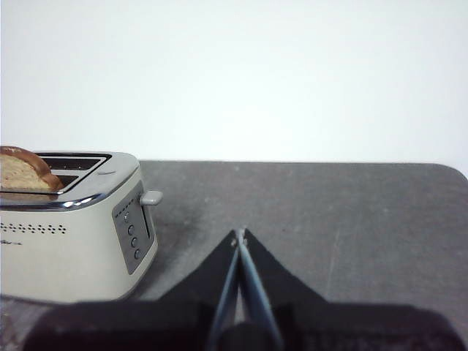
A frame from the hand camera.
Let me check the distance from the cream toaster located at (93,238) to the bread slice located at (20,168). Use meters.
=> 0.120
